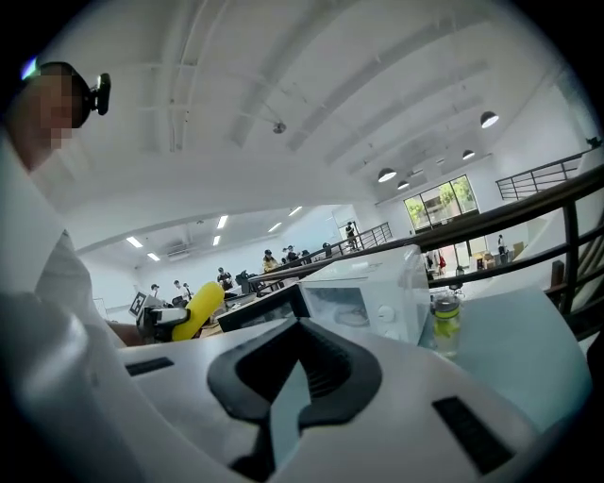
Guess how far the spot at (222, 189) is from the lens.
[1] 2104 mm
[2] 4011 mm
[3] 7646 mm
[1] 2104 mm
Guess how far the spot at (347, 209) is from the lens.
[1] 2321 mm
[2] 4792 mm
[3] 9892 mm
[2] 4792 mm
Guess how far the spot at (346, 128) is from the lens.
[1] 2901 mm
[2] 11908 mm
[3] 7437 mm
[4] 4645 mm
[1] 2901 mm
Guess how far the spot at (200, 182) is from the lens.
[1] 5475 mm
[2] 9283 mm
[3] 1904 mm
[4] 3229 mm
[3] 1904 mm
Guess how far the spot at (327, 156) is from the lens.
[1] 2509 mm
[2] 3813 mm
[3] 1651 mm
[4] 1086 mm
[2] 3813 mm
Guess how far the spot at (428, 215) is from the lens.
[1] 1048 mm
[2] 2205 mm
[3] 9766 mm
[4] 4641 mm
[4] 4641 mm
